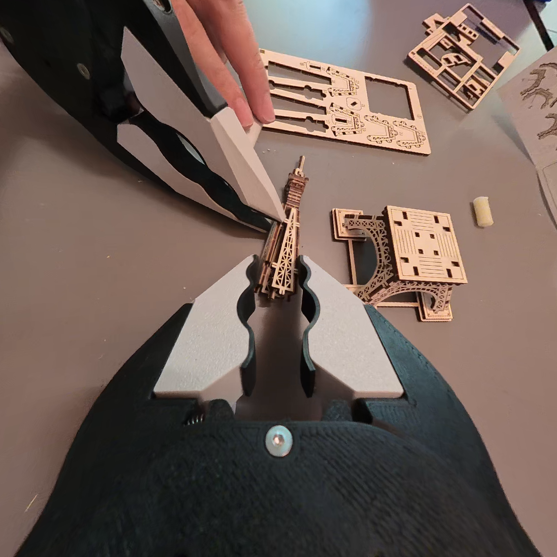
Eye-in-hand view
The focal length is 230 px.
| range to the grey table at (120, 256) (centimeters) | 14.1 |
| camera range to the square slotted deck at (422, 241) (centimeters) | 14.0 |
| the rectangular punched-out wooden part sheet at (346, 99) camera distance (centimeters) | 21.4 |
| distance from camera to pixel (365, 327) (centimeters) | 8.3 |
